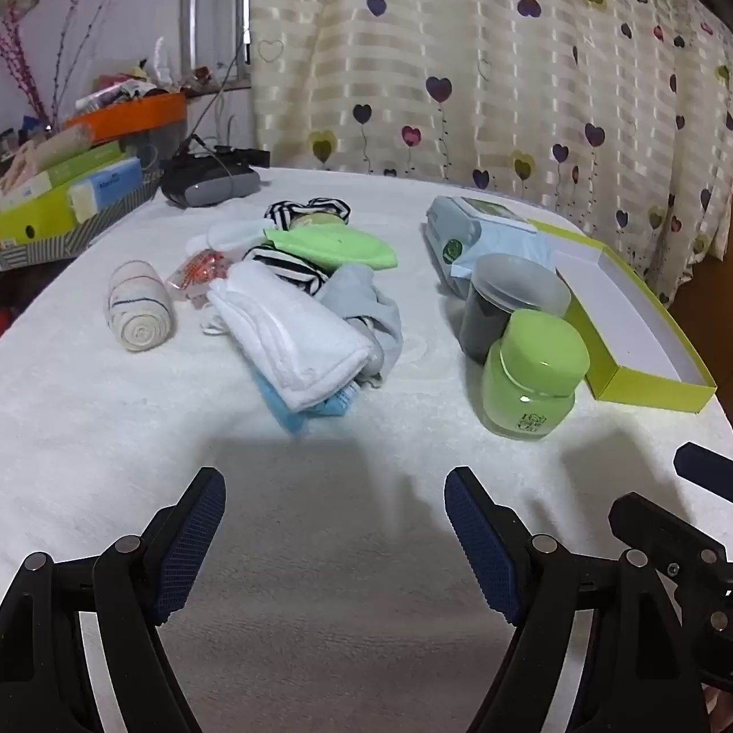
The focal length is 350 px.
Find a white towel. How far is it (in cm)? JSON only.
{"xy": [309, 352], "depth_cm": 15.5}
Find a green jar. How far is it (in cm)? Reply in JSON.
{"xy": [534, 370], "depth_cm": 14.8}
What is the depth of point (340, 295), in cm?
19.3
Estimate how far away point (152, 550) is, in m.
0.068
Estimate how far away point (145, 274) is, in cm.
22.5
